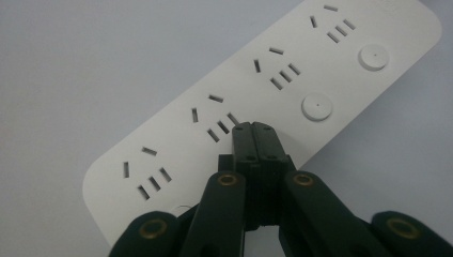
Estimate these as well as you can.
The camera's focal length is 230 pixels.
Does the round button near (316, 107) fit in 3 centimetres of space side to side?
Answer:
Yes
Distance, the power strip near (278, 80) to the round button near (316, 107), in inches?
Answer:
1 inch
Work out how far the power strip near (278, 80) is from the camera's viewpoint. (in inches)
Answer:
5 inches
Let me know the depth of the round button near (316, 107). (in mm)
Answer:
113 millimetres
